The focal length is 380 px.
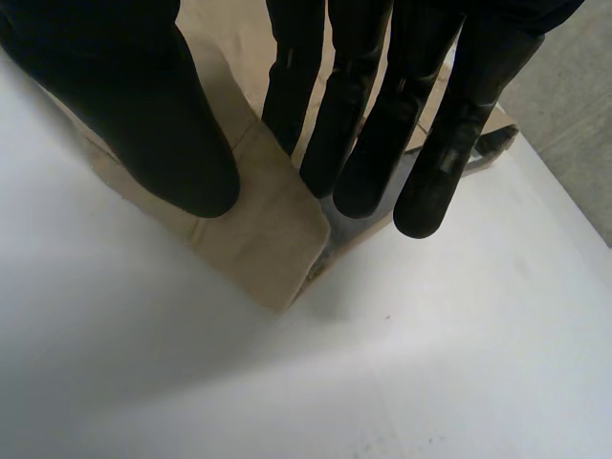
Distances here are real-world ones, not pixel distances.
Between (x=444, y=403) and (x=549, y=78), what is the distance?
61.2cm

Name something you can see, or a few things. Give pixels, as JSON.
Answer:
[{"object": "cloth", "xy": [273, 240]}]

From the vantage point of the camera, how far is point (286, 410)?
4.65 inches

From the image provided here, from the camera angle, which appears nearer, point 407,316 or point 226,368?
point 226,368

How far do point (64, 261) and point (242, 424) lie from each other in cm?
7.2

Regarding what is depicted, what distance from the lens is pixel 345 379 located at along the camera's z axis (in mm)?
137

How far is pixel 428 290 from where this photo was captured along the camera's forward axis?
7.84 inches

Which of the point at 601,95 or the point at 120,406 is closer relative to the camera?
the point at 120,406

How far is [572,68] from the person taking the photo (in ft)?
1.826

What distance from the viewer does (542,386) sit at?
209 mm

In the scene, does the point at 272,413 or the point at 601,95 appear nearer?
the point at 272,413

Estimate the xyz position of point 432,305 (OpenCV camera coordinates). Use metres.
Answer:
(0.067, 0.041, 0.193)

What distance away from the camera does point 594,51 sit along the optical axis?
0.536 meters

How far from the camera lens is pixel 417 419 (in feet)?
0.478

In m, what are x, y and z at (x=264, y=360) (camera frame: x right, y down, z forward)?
(-0.013, 0.044, 0.125)

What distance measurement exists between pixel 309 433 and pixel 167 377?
0.047m

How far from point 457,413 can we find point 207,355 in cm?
11.2

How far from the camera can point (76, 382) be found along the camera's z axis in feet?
0.318
